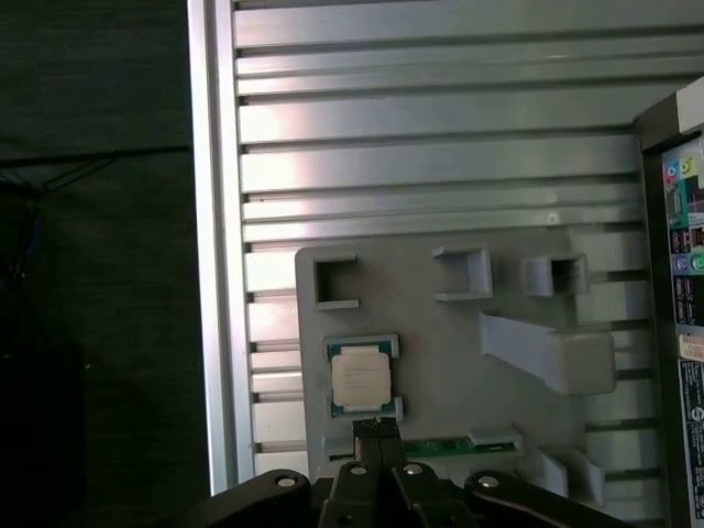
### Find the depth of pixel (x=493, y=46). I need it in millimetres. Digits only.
355

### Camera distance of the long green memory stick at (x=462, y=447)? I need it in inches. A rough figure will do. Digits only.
13

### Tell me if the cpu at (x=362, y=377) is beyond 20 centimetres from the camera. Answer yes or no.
yes

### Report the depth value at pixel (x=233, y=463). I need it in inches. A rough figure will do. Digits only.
14

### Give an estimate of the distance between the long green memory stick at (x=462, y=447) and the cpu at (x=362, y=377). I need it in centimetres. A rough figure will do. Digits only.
9

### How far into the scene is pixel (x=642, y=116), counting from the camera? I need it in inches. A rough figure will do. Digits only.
13

